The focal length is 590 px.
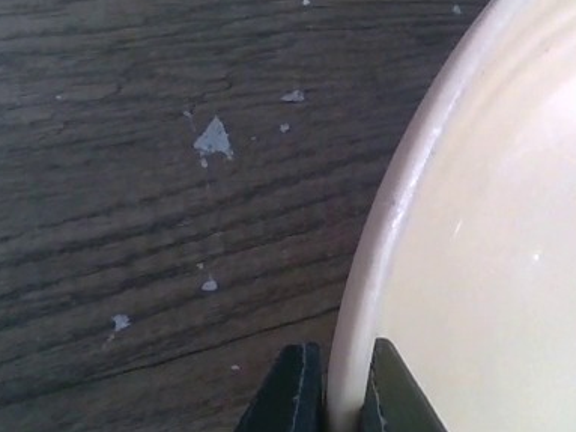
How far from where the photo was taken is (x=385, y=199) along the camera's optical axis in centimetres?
8.0

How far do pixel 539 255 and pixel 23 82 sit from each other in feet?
0.63

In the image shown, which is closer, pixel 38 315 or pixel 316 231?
pixel 38 315

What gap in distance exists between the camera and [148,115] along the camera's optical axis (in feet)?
0.77

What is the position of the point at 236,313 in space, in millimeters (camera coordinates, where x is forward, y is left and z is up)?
(222, 18, -35)

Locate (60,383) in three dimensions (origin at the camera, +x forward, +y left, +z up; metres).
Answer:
(0.199, 0.072, -0.053)

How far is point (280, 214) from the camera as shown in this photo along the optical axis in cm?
23.9

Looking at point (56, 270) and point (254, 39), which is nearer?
point (56, 270)

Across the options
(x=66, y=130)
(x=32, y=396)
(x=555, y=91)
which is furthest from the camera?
(x=66, y=130)

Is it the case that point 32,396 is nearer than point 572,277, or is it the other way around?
point 572,277

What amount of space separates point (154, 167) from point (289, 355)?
0.508ft

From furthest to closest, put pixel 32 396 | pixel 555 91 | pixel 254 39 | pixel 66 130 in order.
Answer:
pixel 254 39
pixel 66 130
pixel 32 396
pixel 555 91

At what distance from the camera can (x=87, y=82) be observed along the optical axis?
23.1 centimetres

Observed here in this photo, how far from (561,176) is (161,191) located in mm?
151

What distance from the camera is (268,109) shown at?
0.25 m

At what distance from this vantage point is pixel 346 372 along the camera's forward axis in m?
0.08

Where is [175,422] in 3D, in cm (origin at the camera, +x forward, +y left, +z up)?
(20.5, 3.7, -6.8)

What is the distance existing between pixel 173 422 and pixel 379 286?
0.15 metres

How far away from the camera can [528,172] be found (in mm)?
114

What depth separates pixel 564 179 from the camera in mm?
118

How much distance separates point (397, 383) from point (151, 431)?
147mm

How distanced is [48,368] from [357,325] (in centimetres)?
15.1

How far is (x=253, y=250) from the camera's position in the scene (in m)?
0.23
